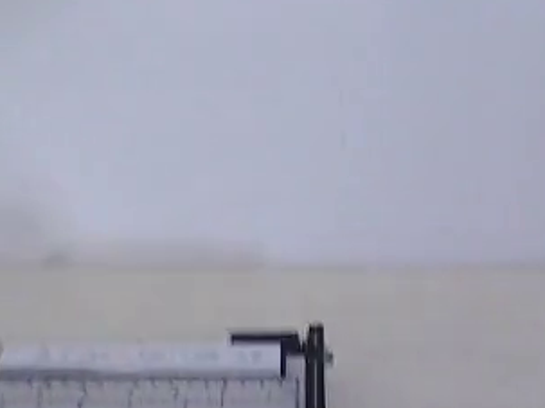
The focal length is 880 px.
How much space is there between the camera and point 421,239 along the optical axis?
2.033ft

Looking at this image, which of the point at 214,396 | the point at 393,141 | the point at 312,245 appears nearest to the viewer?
the point at 214,396

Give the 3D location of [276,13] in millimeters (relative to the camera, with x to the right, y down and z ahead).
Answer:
(2, -113, 534)

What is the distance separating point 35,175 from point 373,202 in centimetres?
23.4

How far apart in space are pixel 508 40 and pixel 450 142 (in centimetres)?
7.3

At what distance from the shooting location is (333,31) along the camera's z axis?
53.9 cm

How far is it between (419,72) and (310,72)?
6.6 cm

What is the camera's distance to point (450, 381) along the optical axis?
0.532m

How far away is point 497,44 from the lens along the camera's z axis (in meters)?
0.538

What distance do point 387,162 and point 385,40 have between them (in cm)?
8.5

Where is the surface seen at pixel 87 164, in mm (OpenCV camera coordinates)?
(-127, -27, 602)

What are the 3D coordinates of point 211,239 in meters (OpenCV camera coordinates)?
(-0.044, 0.026, 0.631)

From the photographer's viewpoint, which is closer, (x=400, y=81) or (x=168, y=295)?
(x=400, y=81)

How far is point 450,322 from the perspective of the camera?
0.579 meters

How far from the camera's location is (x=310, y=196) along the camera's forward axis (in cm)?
60.6

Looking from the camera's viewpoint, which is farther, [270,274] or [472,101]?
[270,274]

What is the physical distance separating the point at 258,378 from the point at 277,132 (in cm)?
17.2

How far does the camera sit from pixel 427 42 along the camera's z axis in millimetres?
539

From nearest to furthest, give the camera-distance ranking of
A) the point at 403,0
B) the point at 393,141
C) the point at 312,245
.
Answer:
the point at 403,0, the point at 393,141, the point at 312,245

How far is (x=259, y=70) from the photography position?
555mm

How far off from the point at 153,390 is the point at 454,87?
0.847 ft

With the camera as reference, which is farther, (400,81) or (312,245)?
(312,245)

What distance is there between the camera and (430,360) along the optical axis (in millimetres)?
548
